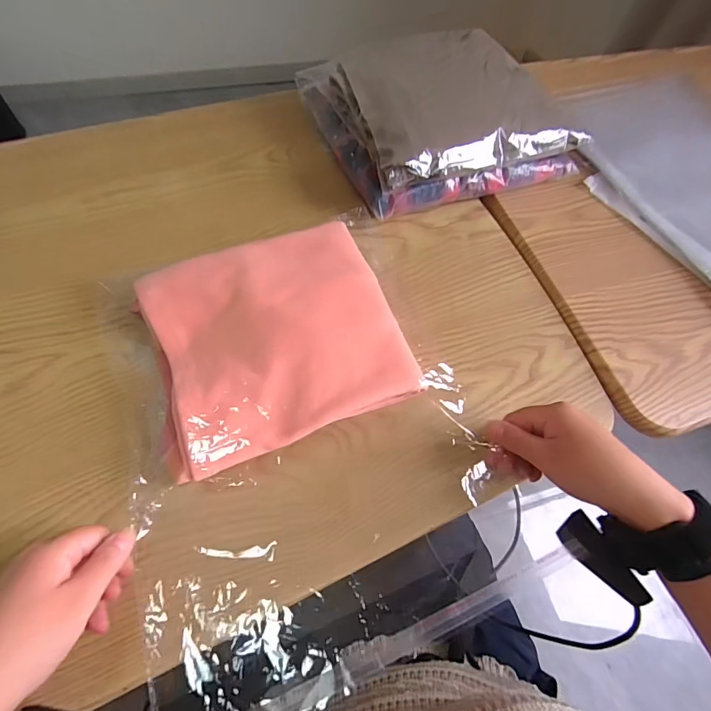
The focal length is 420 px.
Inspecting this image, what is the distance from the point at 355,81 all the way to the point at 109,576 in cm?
53.5

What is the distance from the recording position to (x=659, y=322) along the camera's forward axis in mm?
454

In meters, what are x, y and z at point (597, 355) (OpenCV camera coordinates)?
(0.251, 0.000, 0.431)

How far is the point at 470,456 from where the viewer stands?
36.6 centimetres

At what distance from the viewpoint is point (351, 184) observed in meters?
0.51

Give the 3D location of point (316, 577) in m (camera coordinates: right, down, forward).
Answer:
(-0.031, 0.175, 0.326)

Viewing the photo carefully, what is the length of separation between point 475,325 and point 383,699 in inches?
13.07

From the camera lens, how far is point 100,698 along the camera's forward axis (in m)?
0.28

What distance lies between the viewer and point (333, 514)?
0.34 metres

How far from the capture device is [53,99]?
5.669ft

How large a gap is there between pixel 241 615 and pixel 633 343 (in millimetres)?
447

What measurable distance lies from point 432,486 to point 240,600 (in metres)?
0.17

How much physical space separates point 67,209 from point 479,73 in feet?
1.70

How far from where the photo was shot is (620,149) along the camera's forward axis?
56.5cm

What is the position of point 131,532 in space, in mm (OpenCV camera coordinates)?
(-164, 129, 303)

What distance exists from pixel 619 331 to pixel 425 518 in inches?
11.33

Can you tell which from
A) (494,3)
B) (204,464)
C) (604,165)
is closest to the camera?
(204,464)

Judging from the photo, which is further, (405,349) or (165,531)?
(405,349)

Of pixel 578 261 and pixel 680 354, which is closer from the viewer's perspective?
pixel 680 354

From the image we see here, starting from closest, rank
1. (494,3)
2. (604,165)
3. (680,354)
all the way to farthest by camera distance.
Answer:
(680,354) < (604,165) < (494,3)

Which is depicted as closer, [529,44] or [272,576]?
[272,576]

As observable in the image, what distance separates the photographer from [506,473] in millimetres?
357

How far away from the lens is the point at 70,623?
0.808ft
